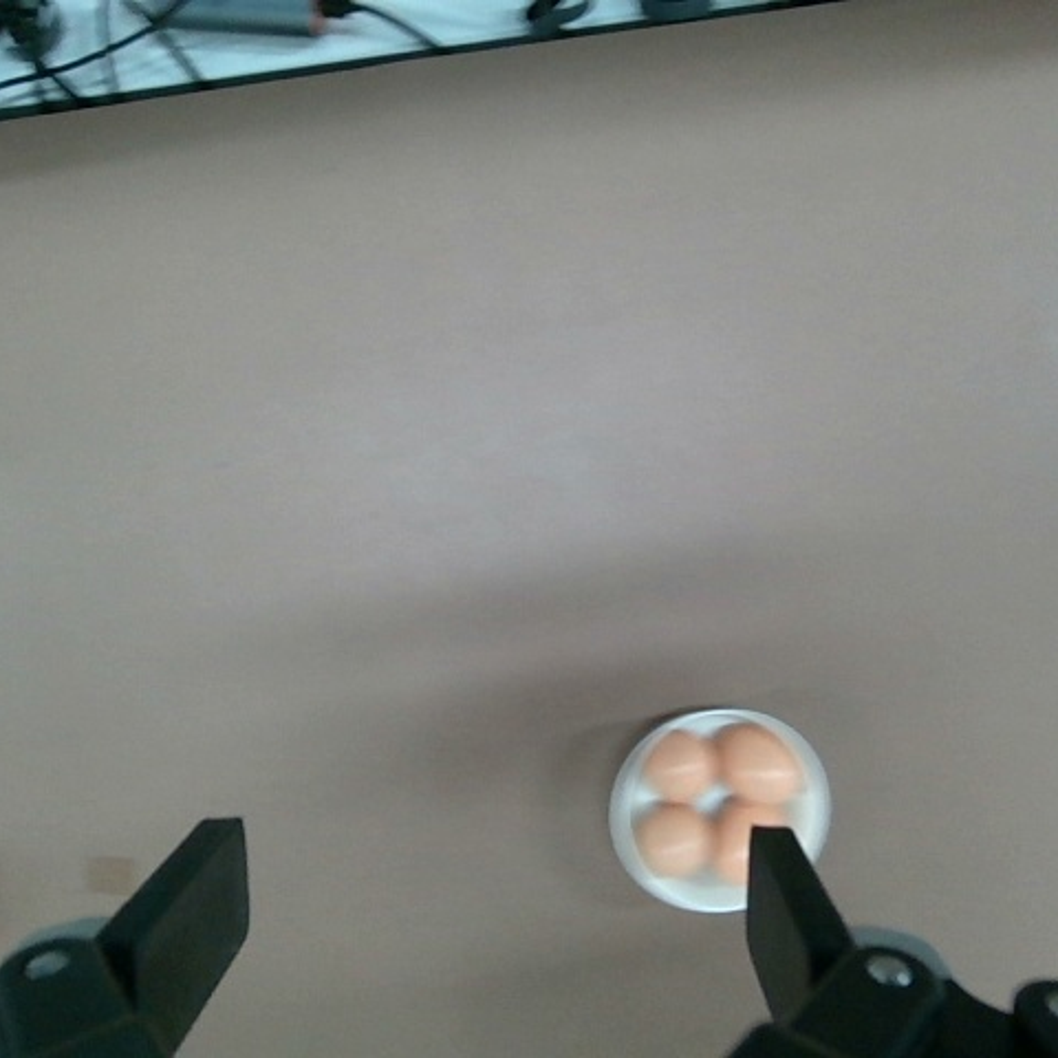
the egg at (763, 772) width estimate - 5 cm
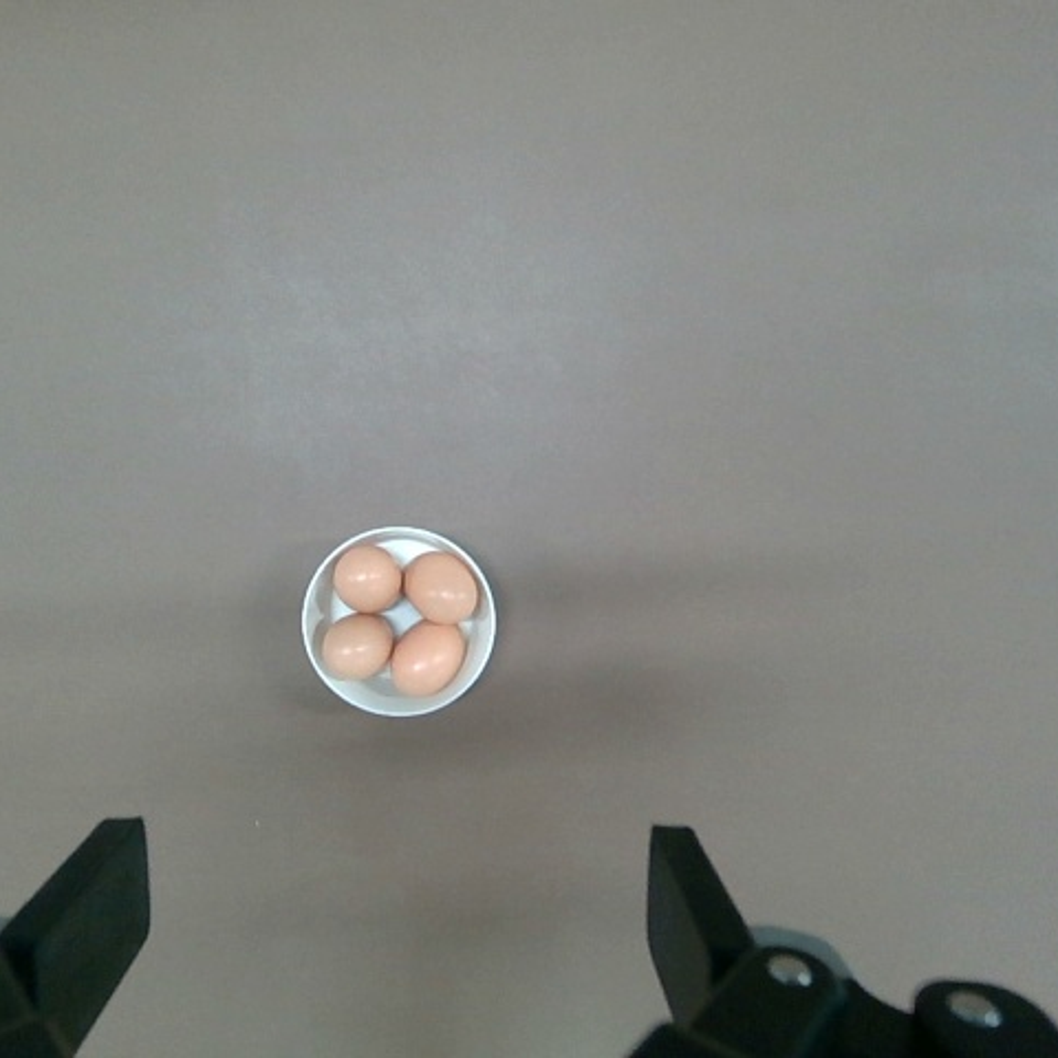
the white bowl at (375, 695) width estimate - 12 cm
